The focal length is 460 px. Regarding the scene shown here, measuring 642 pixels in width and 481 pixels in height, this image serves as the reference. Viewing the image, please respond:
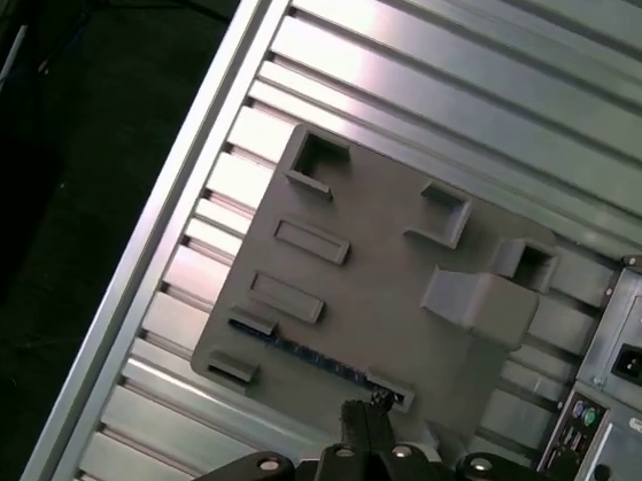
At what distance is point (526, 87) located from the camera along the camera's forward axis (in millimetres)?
347

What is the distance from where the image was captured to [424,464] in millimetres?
110

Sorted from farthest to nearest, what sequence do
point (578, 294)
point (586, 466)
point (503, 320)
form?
point (578, 294), point (586, 466), point (503, 320)

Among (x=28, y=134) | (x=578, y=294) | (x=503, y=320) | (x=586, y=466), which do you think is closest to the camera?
(x=503, y=320)

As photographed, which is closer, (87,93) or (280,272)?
(280,272)

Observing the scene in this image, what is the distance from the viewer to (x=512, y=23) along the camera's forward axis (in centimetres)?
35.0

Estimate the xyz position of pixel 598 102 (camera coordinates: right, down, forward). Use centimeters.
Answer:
(21.6, -10.7, 34.4)

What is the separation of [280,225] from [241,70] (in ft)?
0.421

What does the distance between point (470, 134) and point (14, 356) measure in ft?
4.205

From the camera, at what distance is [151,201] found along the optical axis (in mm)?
357

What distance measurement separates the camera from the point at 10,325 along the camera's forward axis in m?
1.180

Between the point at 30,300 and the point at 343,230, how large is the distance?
1.143 m

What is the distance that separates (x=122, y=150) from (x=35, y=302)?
44.9cm

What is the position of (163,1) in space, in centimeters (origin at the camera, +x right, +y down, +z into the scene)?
(-38.7, -58.8, 112.4)

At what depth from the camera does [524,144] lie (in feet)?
1.132

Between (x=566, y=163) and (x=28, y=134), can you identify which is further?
(x=28, y=134)

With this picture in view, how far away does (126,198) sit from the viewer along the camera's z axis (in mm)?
1176

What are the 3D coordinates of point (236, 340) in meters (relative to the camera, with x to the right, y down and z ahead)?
(-0.063, 0.075, 0.343)

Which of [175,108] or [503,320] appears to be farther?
[175,108]

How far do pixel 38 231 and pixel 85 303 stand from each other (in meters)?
0.225

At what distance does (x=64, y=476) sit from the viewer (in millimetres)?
352

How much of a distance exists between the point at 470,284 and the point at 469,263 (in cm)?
12.5

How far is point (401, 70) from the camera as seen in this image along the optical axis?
35.2 cm
